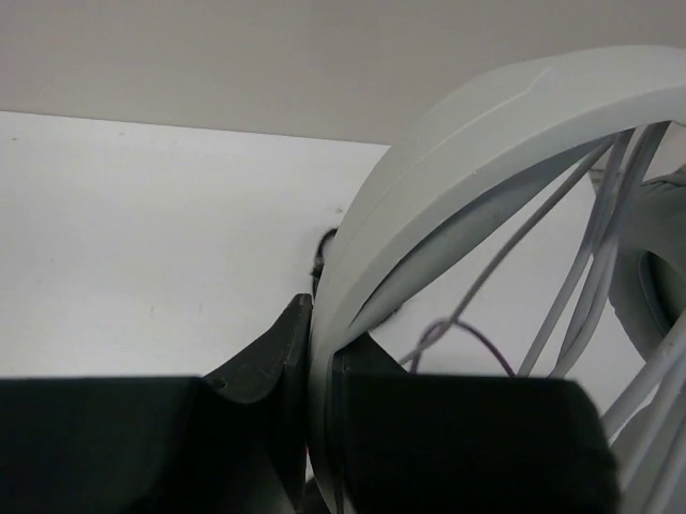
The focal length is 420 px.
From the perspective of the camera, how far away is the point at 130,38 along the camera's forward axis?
1.777 ft

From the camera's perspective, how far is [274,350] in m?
0.092

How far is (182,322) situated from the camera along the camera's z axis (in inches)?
22.73

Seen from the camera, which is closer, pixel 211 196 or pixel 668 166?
pixel 211 196

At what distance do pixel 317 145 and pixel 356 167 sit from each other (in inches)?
3.12

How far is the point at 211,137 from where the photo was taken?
706mm

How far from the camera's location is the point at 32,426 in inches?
1.22

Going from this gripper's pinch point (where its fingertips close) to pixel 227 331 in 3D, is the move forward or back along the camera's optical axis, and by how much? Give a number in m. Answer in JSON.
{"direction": "forward", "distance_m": 0.435}

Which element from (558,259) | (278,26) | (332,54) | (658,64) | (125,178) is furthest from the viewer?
(558,259)

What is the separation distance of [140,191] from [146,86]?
0.508 ft

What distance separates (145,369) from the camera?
54.5cm

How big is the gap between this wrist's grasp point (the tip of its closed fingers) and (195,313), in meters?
0.483

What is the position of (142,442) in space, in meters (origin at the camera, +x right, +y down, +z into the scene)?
(-0.015, 0.013, 0.030)

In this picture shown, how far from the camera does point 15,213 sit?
591 mm

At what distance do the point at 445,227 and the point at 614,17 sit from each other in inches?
25.37

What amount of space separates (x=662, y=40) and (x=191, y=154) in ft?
2.342

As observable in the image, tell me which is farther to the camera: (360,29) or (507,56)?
(507,56)

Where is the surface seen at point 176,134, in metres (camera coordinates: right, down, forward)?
(-0.277, -0.210, 0.695)

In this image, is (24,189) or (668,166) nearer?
(24,189)

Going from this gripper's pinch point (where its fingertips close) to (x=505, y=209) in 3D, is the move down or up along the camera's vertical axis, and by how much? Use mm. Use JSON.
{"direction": "up", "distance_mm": 28}

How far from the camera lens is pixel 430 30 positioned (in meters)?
0.552

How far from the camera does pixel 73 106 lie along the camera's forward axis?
64.8cm

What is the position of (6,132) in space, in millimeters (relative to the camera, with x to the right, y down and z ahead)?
(-515, -197, 638)

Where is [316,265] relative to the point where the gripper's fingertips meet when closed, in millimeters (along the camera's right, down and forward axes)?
(-31, -11, 453)

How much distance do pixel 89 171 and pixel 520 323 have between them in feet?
2.353

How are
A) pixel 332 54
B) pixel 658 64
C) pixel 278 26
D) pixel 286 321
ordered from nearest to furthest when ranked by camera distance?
pixel 658 64, pixel 286 321, pixel 278 26, pixel 332 54
